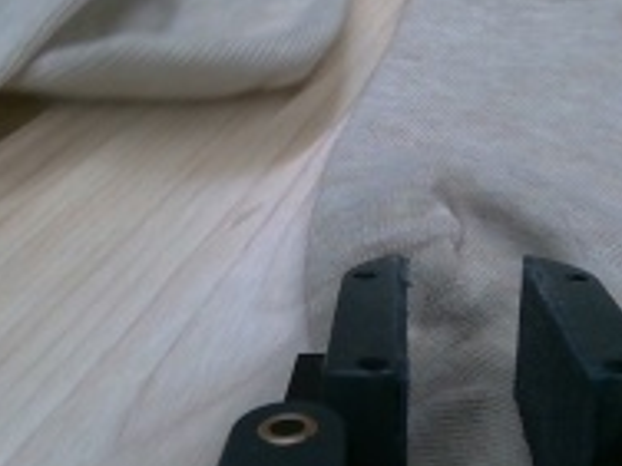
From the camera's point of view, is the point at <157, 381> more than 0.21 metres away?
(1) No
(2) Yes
(1) No
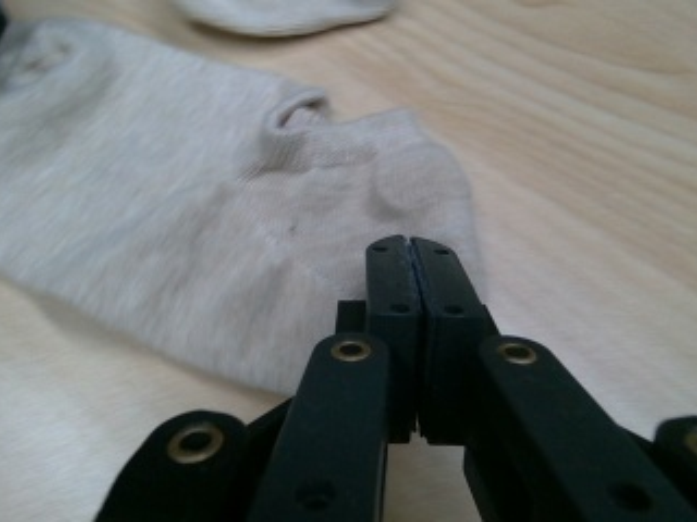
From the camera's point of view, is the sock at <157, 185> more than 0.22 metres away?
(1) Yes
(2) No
(2) No
